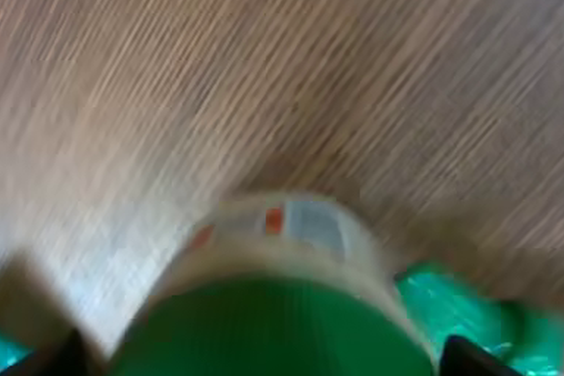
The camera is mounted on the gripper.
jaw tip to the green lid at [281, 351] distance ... 3.0 cm
